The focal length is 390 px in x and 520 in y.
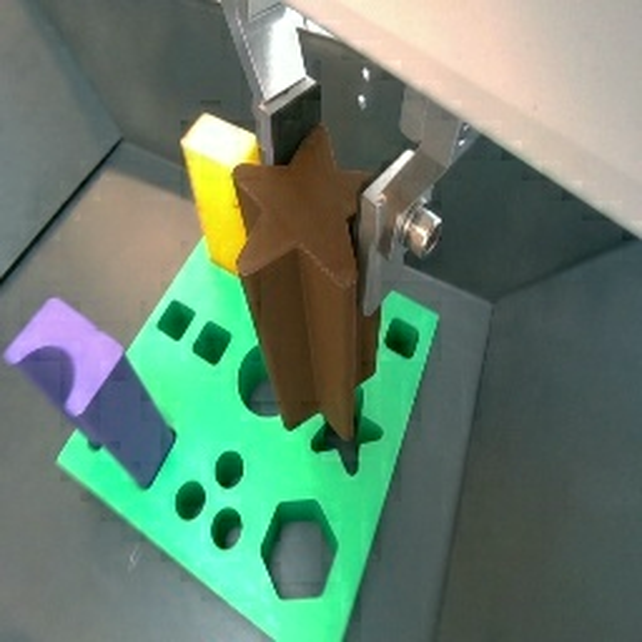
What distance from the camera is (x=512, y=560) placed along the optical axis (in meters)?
0.272

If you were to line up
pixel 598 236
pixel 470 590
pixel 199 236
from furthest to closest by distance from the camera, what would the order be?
pixel 199 236, pixel 598 236, pixel 470 590

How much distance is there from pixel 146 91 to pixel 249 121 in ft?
0.456

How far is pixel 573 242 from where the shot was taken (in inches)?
13.54

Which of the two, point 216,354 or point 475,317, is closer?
point 216,354

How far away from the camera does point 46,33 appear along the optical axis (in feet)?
1.545

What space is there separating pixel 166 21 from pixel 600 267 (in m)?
0.448

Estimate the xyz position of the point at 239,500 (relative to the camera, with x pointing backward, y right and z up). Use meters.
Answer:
(-0.283, -0.054, -0.098)

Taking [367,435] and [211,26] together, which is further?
[211,26]

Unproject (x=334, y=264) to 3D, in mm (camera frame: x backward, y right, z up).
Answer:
(-121, 6, 13)

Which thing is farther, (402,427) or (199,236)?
(199,236)

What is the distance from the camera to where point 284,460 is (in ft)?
0.971

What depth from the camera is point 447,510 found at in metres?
0.329

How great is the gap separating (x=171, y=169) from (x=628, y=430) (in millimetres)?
502

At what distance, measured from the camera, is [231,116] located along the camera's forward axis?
0.431 metres

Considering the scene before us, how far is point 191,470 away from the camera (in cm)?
29.2

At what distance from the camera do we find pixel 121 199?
47.7 cm

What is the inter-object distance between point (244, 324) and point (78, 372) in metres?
0.150

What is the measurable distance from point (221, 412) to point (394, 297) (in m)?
0.171

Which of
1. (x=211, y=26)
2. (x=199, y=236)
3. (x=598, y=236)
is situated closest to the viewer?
(x=598, y=236)

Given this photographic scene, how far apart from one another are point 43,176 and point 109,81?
11.7 centimetres

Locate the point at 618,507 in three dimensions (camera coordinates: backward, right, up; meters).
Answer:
(-0.243, 0.191, -0.088)

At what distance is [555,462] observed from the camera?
11.21 inches
